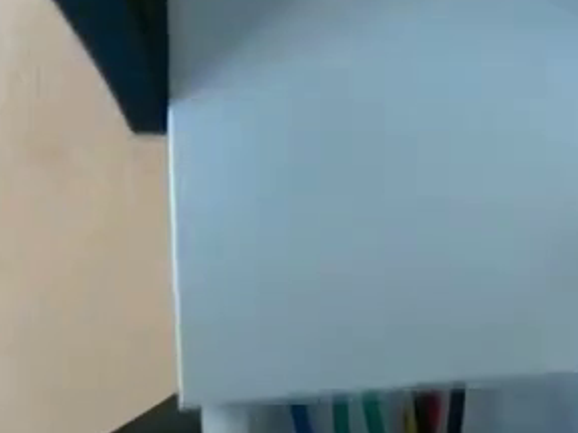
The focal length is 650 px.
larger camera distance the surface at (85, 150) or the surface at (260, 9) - The surface at (85, 150).
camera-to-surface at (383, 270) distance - 7 cm.
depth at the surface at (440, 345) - 7 cm.
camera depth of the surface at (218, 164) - 8 cm.
